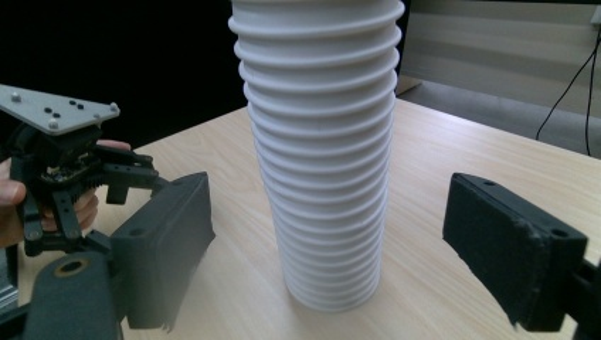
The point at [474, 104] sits 180.5 cm from the camera.
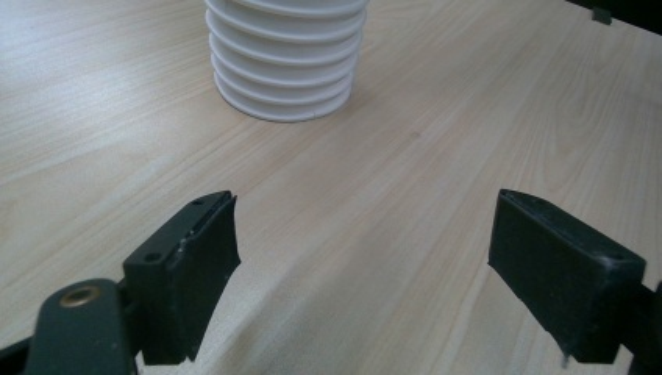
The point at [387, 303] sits 13.6 cm from the camera.
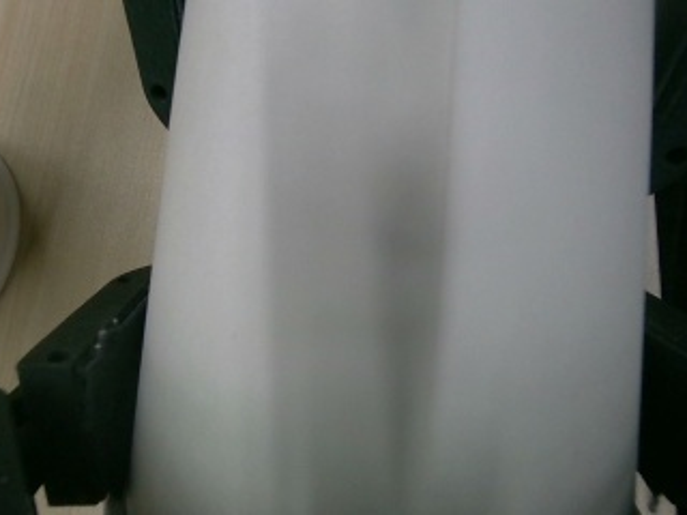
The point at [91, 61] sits 16.0 cm from the camera.
